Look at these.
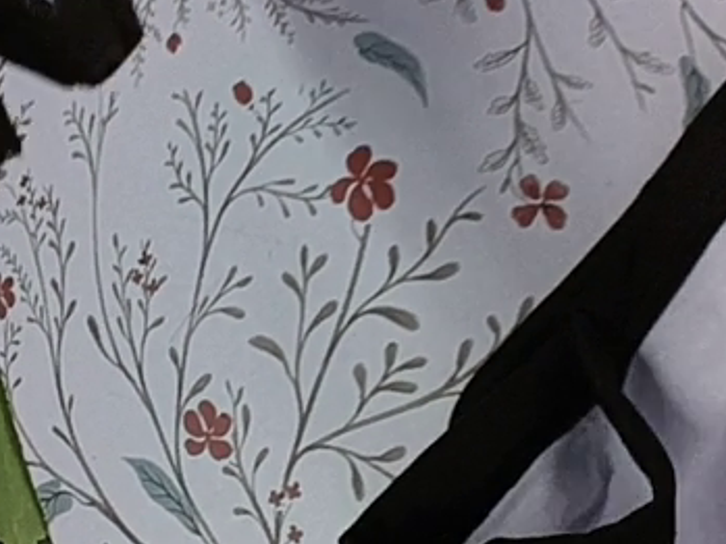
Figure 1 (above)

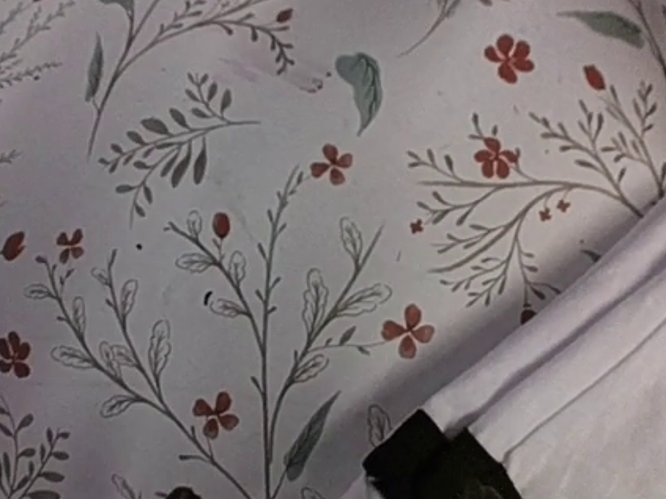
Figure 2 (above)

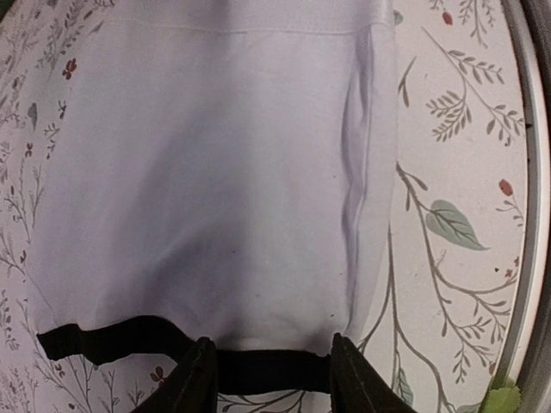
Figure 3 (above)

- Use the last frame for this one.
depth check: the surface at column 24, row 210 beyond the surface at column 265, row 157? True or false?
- True
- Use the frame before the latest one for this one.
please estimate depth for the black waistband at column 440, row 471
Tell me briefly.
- I'd estimate 12.0 centimetres.
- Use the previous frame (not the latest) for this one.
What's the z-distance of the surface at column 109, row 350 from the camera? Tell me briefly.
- Around 16.1 centimetres.
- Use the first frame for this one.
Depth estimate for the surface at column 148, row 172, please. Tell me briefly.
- Estimated at 20.8 centimetres.
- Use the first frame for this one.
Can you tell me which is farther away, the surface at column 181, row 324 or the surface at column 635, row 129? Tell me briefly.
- The farther one is the surface at column 181, row 324.
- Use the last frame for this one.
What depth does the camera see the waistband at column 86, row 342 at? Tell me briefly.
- Approximately 11.9 centimetres.
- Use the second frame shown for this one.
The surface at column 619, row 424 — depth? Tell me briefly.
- 11.5 centimetres, roughly.
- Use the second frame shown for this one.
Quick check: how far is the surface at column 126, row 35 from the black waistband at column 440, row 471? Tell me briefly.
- They're about 17.8 centimetres apart.
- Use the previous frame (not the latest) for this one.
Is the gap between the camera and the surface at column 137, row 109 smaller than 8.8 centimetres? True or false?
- False
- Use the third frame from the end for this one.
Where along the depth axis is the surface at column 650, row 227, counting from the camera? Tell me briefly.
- The camera is 14.8 centimetres from the surface at column 650, row 227.
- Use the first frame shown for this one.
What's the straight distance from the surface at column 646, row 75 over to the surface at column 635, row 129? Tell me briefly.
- Somewhere around 1.6 centimetres.
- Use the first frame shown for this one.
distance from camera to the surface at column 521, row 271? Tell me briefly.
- I'd say 16.7 centimetres.
